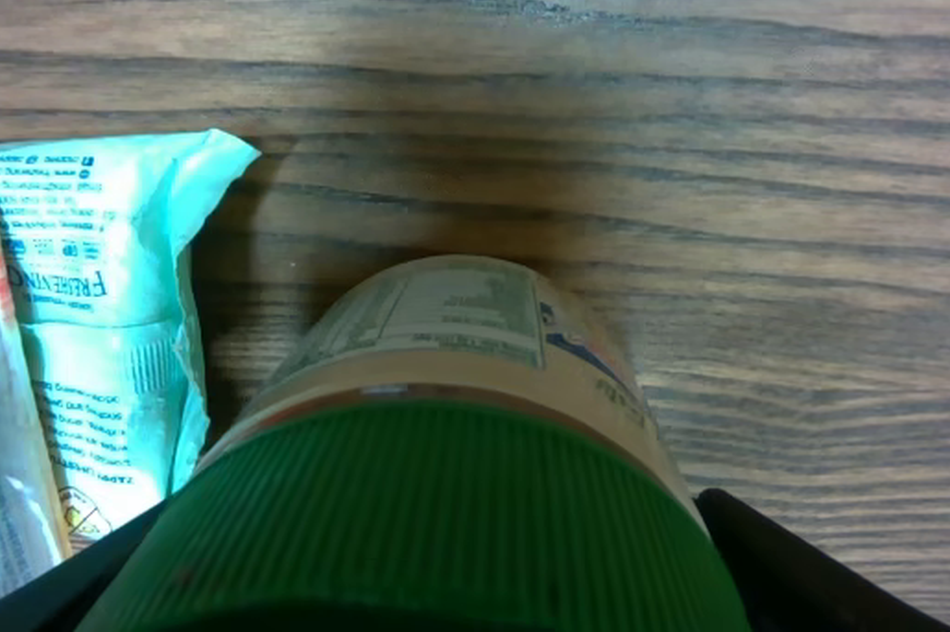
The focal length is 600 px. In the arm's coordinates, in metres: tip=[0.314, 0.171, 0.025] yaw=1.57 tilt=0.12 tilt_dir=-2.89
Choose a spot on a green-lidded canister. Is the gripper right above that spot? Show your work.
Green-lidded canister: at (436, 491)
Spot straight below the gripper: (466, 417)
Error right in the image ≈ 0.000 m
Error up in the image ≈ 0.029 m (measured in the arm's xy plane; from this camera angle, the point appears below the landing spot)
Image right, in the arm's axes = (cos(yaw), sin(yaw)) = (cos(1.57), sin(1.57)) = (0.001, 1.000)
Image up, in the arm's axes = (-sin(yaw), cos(yaw)) = (-1.000, 0.001)
Move = error right · image right + error up · image up = 0.000 · (0.001, 1.000) + 0.029 · (-1.000, 0.001) = (-0.029, 0.000) m
New position = tip + move = (0.314, 0.171) + (-0.029, 0.000) = (0.285, 0.171) m
Distance to move = √((-0.029)² + 0.000²) = 0.029 m
Lined up (within 0.02 m)? 0.029 ≥ 0.02, so no
